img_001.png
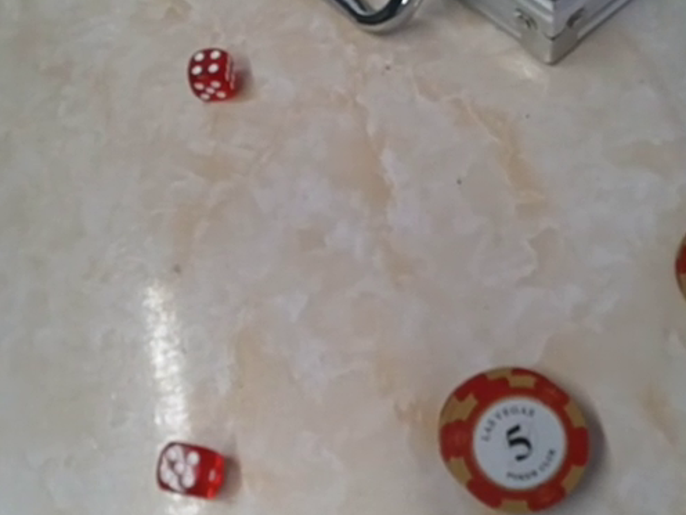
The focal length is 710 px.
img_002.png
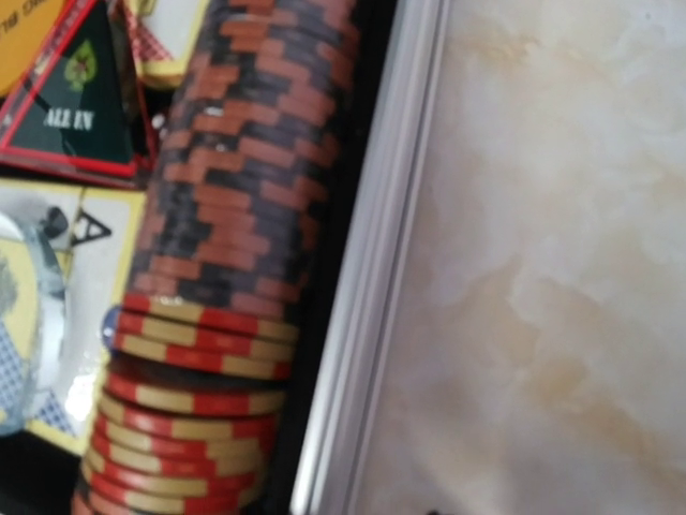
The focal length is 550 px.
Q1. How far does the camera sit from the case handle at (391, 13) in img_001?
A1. The depth is 265 millimeters.

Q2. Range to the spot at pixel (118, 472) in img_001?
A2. It's roughly 226 millimeters from the lens.

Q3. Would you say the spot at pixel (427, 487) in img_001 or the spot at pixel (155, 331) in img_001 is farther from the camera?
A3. The spot at pixel (155, 331) in img_001 is the more distant one.

